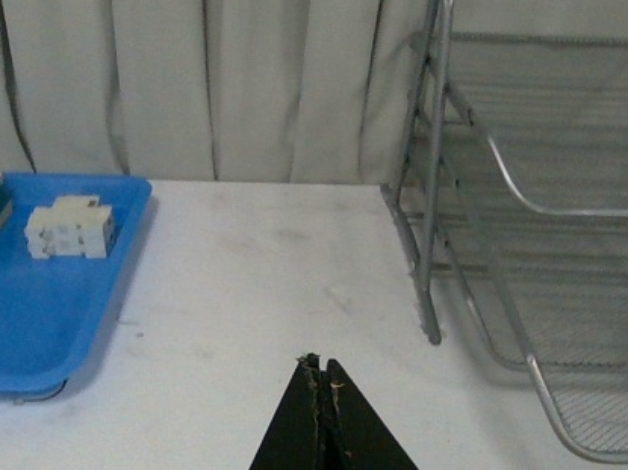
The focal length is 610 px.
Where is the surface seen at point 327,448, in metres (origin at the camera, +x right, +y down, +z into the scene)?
(0.002, 0.028, 0.079)

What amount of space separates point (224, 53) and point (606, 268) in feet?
1.439

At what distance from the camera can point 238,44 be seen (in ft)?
2.039

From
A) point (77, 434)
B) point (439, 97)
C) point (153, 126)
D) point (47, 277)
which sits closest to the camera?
point (77, 434)

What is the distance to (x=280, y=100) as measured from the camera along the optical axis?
66.8 centimetres

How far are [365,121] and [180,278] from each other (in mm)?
283

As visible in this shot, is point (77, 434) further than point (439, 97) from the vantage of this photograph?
No

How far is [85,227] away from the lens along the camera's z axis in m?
0.546

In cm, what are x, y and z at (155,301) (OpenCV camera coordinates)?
(-14.1, 5.9, 52.5)

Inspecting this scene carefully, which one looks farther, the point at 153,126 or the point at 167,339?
the point at 153,126

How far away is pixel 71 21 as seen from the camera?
1.934ft

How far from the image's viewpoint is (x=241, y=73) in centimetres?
64.1

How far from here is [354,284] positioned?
57.1 cm

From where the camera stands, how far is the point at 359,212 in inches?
27.09

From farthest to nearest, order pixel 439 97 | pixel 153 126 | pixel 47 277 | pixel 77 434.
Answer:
pixel 153 126, pixel 47 277, pixel 439 97, pixel 77 434

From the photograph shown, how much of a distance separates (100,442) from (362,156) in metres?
0.447

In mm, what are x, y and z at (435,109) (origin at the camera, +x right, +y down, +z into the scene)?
(91, -96, 471)

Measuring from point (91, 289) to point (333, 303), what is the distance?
0.713ft

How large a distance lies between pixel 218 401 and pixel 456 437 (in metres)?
0.168

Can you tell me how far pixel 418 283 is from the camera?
1.787ft

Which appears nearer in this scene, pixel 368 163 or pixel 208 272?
pixel 208 272

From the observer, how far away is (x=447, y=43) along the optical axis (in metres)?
0.453

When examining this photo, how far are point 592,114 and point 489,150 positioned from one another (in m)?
0.368
